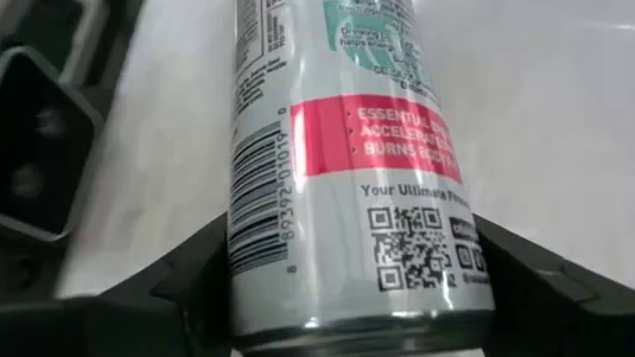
Of the black mount at 21,145 and pixel 525,83, the one with the larger depth is pixel 525,83.
The estimated distance from the black mount at 21,145 to pixel 525,83 is 187 mm.
Between pixel 233,235 and pixel 96,64, the one that lies farther from the camera is pixel 96,64.
Along the camera's viewing axis, pixel 465,132 is 160 mm out.
The camera is separated from pixel 70,173 by 118 mm.
The straight-line distance between pixel 4,108 and pixel 96,64 is 71 mm.
The vector from pixel 465,132 to pixel 237,93 has a length of 104 mm.
The camera sees pixel 4,108 at a depth of 93 mm.
